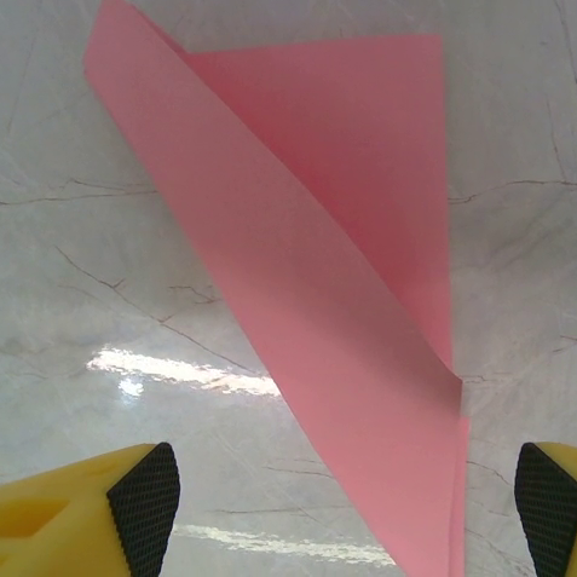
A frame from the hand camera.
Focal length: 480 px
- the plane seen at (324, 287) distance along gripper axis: 1.8 in
